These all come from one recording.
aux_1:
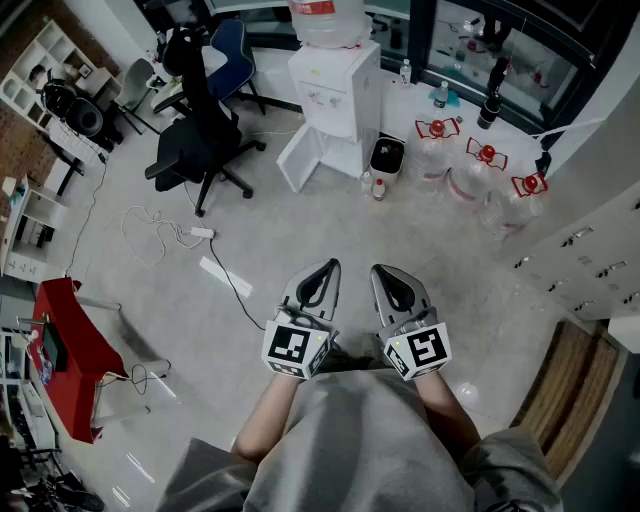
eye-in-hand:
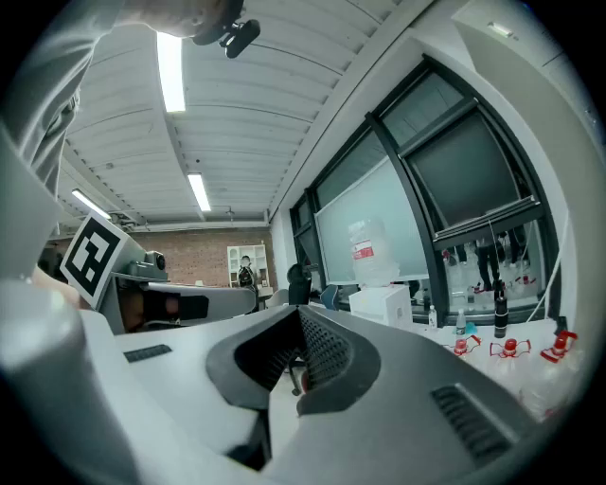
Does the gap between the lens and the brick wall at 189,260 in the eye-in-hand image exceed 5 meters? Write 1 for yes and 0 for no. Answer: 0
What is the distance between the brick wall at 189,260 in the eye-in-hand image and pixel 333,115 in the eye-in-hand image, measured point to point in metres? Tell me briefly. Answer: 4.33 meters or so.
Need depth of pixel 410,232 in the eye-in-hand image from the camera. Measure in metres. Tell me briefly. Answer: Close to 1.11 meters.
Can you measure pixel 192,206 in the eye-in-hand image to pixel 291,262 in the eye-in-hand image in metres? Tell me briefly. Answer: approx 2.68 meters
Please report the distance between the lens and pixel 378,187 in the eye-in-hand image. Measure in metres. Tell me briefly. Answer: 1.40 meters or so.
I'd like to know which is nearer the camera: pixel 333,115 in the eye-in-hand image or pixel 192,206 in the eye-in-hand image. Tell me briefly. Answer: It looks like pixel 333,115 in the eye-in-hand image is nearer.
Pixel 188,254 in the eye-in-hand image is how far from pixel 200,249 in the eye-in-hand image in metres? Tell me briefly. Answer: Looks like 0.34 meters.
